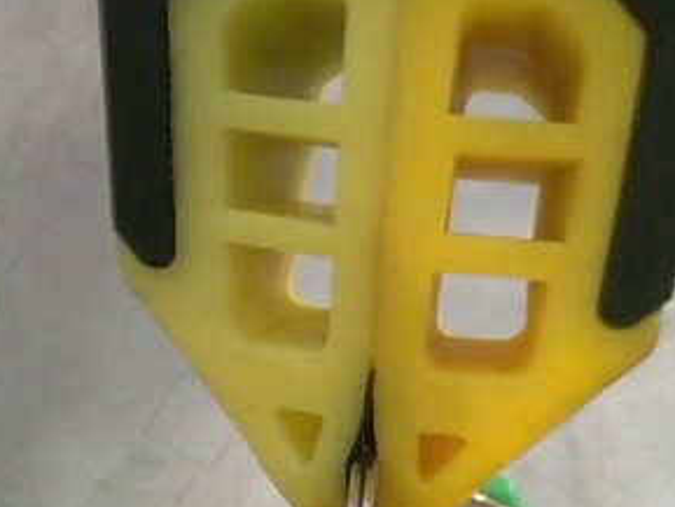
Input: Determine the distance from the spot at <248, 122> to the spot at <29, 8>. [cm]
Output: 39.4 centimeters
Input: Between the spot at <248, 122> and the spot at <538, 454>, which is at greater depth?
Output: The spot at <538, 454>
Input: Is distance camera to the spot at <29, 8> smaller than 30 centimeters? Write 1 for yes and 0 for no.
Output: 0
